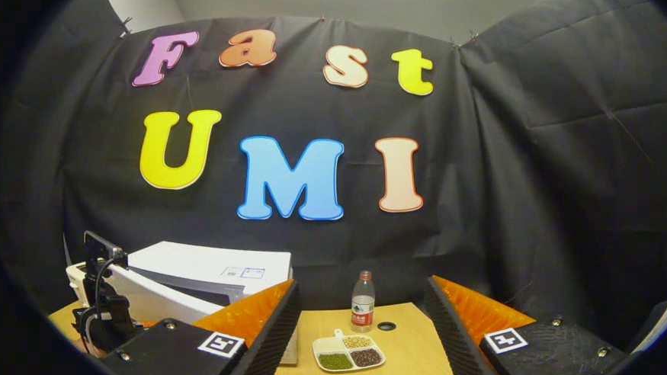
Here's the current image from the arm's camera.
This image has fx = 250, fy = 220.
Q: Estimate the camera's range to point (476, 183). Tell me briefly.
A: About 32.8 inches.
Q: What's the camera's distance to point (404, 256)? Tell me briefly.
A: Roughly 31.7 inches.
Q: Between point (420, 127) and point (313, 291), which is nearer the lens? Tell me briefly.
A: Point (313, 291) is the nearer one.
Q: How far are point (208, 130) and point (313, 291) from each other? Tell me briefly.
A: Roughly 28.1 inches in a straight line.
